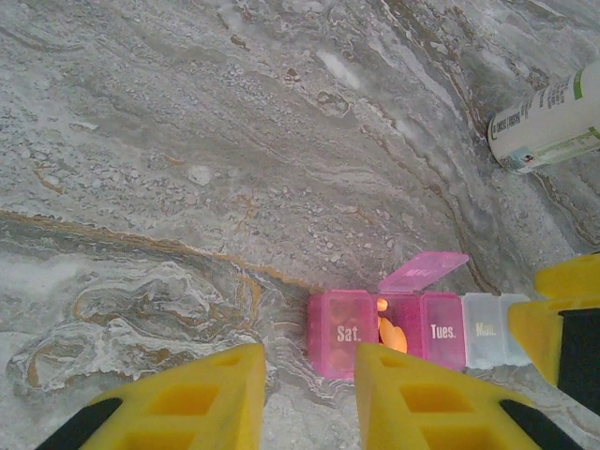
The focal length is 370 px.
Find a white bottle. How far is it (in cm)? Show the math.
Position in the image: (553, 127)
Endpoints: (538, 92), (571, 156)
Apparent span = sqrt((571 - 538)**2 + (156 - 92)**2) = 72 px
Actual span ~ 4.7 cm
Distance = focal length * actual span / apparent span = 370 * 4.7 / 72 = 24.2 cm
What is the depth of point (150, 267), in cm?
16.3
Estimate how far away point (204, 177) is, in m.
0.181
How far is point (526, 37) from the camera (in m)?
0.325
